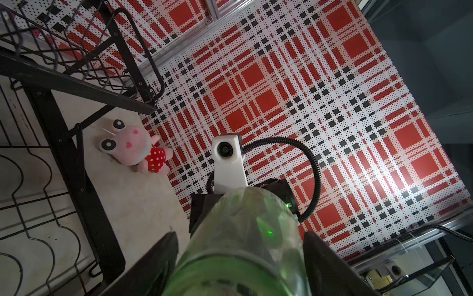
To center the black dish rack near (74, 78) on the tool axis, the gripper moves 15.5 cm to the left and 7.1 cm up.
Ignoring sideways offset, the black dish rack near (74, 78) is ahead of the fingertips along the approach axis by 10.4 cm.
